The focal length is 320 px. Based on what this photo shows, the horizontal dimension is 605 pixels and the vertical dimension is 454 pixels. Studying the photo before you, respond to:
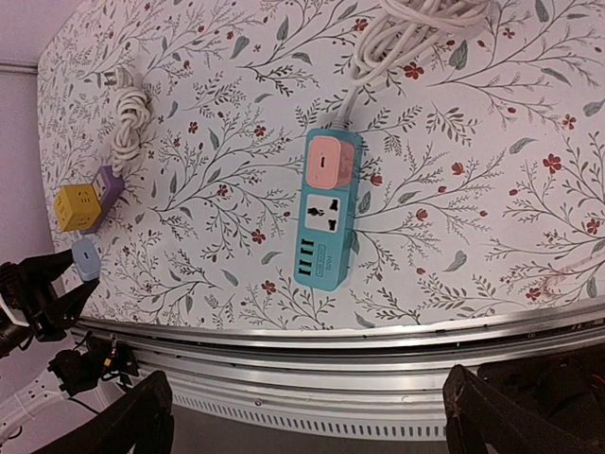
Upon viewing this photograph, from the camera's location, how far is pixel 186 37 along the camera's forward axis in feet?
1.240

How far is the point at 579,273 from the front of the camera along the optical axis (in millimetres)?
239

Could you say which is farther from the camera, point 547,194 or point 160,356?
point 160,356

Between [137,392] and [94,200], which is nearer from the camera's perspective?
[137,392]

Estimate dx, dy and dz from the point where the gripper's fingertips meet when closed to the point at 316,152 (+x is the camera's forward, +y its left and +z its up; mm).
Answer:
(164, -9, 111)

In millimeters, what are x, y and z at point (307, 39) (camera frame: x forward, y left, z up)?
(314, -4, 203)

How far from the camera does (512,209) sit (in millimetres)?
262

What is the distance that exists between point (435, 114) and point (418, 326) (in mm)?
217

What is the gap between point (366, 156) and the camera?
313mm

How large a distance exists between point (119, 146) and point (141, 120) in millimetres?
49

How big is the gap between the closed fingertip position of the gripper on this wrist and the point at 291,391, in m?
0.353

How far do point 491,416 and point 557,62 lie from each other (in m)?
0.322

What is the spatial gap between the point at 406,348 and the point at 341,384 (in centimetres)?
9.5

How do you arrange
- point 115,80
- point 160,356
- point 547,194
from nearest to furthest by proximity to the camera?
point 547,194 → point 115,80 → point 160,356

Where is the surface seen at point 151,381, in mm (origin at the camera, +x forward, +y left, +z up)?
(83, 46, -48)

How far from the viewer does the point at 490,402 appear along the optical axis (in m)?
0.066

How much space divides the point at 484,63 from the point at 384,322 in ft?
0.936

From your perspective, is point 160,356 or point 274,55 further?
point 160,356

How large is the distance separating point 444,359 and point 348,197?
209mm

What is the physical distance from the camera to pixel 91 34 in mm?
473

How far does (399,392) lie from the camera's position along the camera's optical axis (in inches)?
13.33

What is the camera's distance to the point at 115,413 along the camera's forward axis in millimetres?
64

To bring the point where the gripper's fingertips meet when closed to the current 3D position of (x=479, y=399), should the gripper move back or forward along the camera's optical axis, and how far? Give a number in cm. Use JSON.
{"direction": "back", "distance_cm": 2.3}

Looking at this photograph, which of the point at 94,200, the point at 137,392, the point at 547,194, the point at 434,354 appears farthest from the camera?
the point at 94,200

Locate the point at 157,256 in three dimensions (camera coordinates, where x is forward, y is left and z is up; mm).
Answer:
(461, 226, -49)

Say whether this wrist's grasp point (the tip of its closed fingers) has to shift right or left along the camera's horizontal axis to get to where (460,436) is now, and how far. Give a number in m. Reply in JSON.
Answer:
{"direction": "right", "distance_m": 0.047}

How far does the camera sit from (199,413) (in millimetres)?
496
